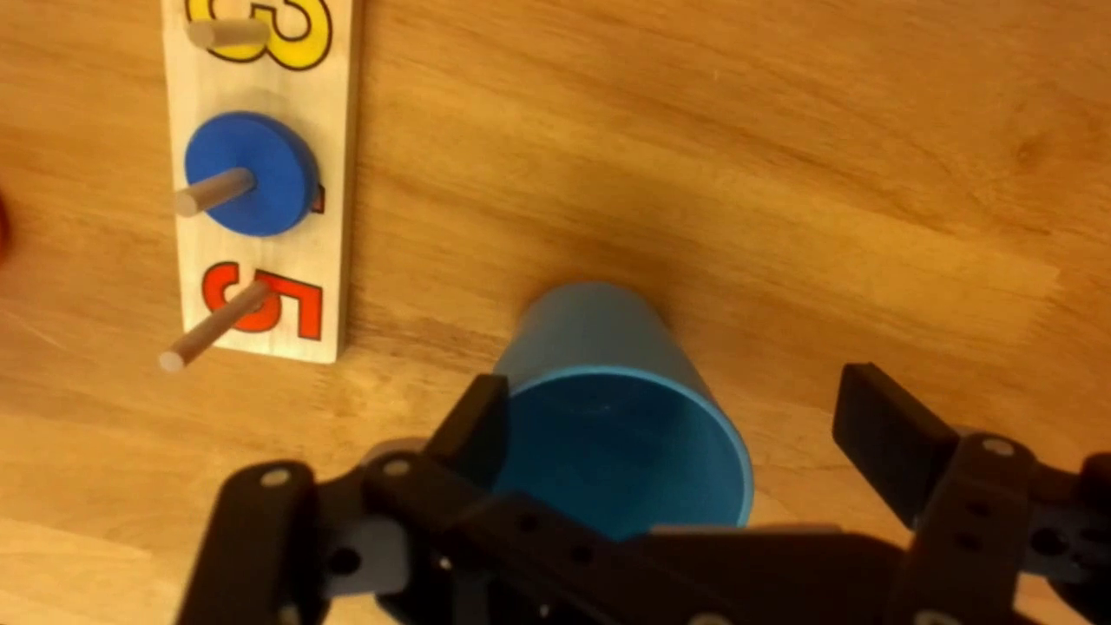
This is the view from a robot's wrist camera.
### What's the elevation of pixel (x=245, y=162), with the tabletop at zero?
22 mm

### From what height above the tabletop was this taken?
213 mm

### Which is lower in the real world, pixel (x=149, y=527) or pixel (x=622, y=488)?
pixel (x=149, y=527)

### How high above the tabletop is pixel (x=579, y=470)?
44 mm

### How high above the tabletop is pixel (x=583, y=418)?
15 mm

